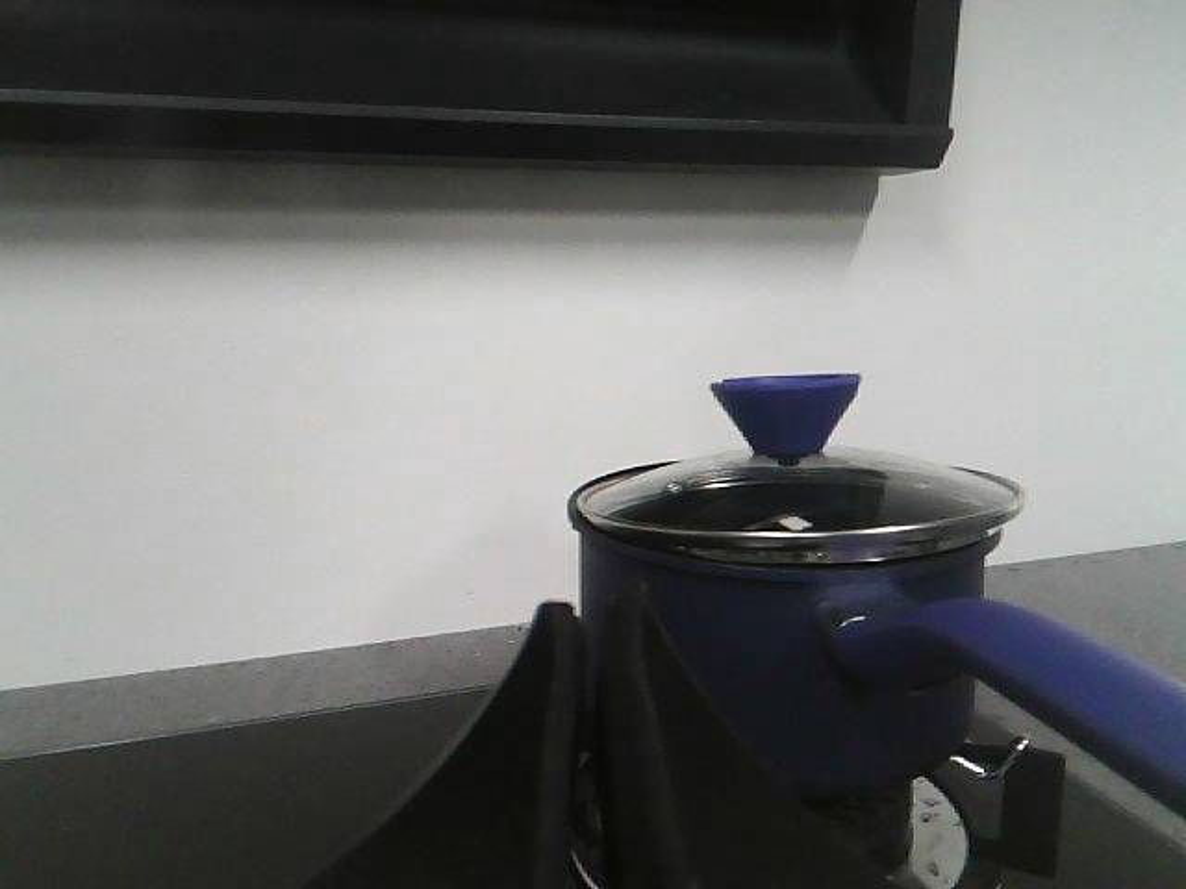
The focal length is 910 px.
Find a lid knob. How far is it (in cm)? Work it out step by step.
Pixel: (788, 415)
Endpoints: (785, 377), (788, 457)
Size in the image = sqrt((788 - 785)**2 + (457 - 377)**2) = 80 px
Actual size ~ 3.4 cm
Distance from the camera = focal length * actual size / size in the image = 910 * 3.4 / 80 = 38.7 cm
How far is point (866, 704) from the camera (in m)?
0.311
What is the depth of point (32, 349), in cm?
53.5
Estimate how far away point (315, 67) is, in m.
0.504
